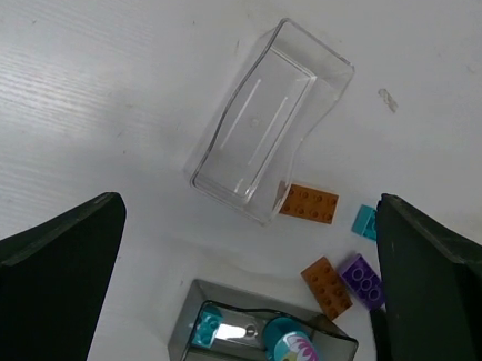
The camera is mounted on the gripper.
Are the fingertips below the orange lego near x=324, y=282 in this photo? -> no
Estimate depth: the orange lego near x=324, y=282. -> 453 millimeters
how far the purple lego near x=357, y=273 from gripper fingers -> 343 millimeters
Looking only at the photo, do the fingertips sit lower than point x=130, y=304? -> no
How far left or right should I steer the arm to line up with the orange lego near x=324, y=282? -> 76 millimeters right
